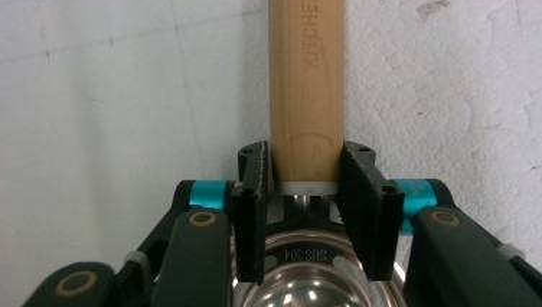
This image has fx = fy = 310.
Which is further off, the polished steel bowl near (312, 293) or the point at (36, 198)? The point at (36, 198) is more distant.
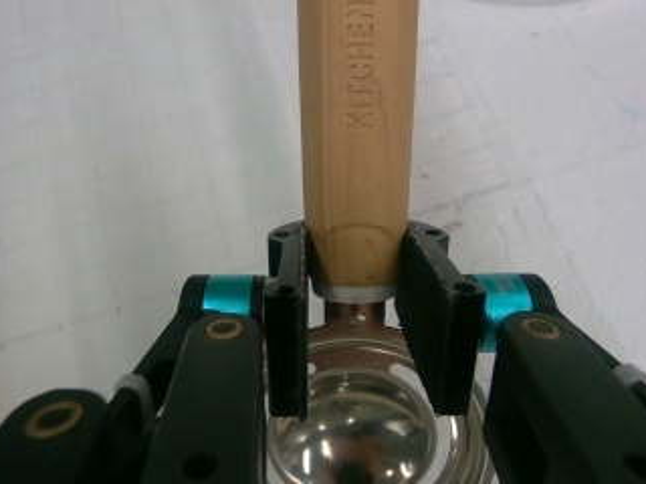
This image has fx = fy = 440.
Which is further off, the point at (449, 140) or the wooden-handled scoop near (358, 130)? The point at (449, 140) is more distant.
